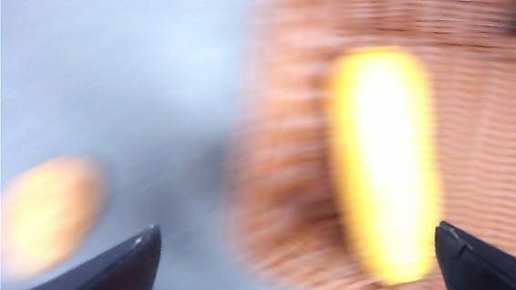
- If a hand at the photo's centre reaches for the basket seen at 507,91, does it go right or left?
- right
- Which side should I shove the basket seen at 507,91 from, right or left, so it slides out of the frame across the more distant side edge?
- right
